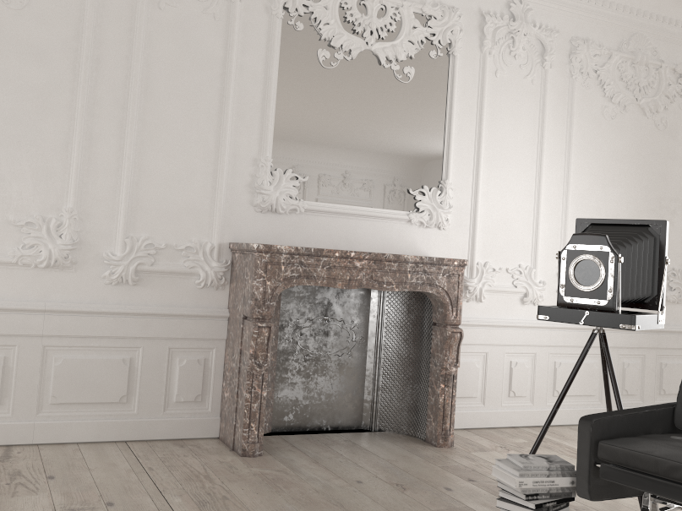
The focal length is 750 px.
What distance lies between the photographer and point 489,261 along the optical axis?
5.69 m

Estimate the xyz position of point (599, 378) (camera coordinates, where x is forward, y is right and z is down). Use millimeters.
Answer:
(6191, 2099, 998)

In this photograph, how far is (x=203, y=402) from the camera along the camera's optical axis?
4736mm

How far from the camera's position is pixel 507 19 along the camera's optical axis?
565 cm

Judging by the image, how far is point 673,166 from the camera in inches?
257

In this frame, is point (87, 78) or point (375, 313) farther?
point (375, 313)

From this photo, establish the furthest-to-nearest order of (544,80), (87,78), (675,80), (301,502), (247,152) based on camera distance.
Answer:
1. (675,80)
2. (544,80)
3. (247,152)
4. (87,78)
5. (301,502)

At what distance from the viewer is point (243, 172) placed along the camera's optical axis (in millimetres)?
4808

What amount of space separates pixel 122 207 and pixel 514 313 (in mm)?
3051

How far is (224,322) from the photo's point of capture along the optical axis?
4.76 meters

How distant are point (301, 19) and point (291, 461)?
2.84 meters

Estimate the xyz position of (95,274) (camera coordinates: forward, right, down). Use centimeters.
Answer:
(442, -146, 11)

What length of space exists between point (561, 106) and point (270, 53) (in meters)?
2.49

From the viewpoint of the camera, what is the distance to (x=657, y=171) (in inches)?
253

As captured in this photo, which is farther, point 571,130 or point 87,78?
point 571,130

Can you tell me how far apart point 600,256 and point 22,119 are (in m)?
3.27

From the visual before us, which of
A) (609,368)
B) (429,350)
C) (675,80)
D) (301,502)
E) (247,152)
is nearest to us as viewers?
(301,502)

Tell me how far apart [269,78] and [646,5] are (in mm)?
3523

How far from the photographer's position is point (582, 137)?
6.06m

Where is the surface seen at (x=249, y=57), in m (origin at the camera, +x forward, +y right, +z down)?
(4.80, -0.60, -1.30)

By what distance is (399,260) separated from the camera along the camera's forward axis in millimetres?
4787

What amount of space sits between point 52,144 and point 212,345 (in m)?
1.56

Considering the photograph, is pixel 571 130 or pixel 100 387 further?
pixel 571 130
